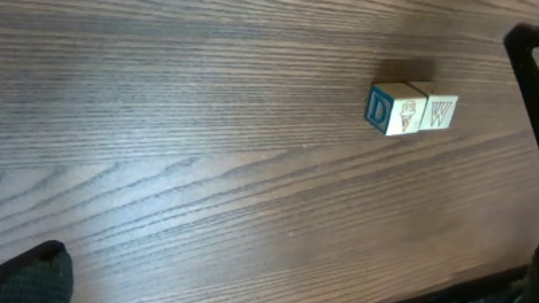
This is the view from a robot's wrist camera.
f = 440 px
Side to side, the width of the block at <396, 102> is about 1.6 inches.
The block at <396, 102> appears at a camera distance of 12.0 inches.
